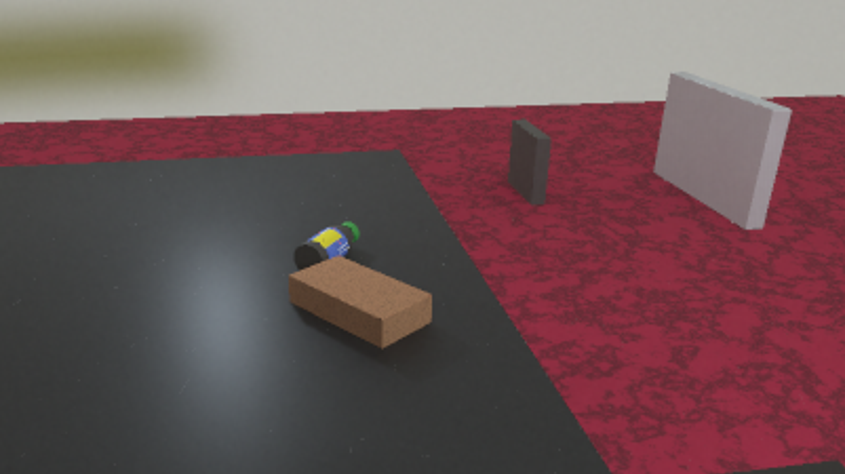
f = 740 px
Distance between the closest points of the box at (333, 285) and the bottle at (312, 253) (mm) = 17
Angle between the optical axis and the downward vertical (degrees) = 67
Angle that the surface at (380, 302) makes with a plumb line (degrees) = 90
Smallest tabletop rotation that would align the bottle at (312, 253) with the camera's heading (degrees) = 24
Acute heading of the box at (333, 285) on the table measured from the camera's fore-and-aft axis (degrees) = 49
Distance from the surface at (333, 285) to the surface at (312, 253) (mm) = 103
